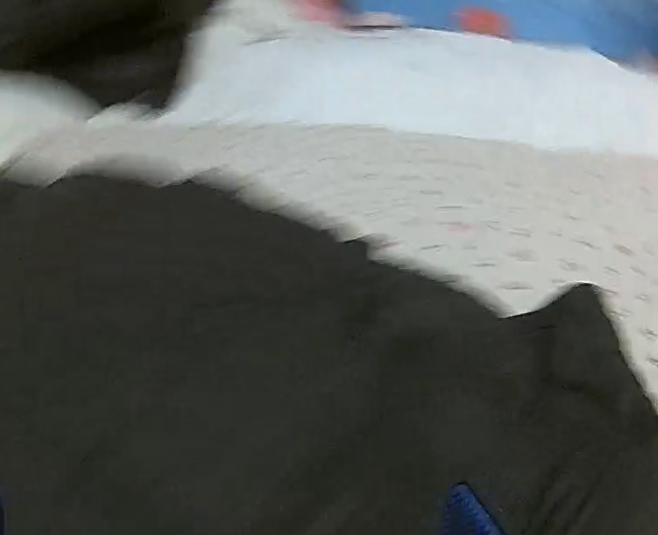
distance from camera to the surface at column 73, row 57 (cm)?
73.5 cm
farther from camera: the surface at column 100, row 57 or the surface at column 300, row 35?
the surface at column 300, row 35
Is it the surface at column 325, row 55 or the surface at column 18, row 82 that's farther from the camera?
the surface at column 325, row 55
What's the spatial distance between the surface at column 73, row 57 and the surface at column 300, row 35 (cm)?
38.8 cm
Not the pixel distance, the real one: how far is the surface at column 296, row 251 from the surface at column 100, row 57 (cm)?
60.3 cm
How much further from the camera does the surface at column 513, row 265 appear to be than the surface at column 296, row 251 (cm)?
5.3 cm
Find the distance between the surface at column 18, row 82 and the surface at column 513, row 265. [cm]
69.0 cm
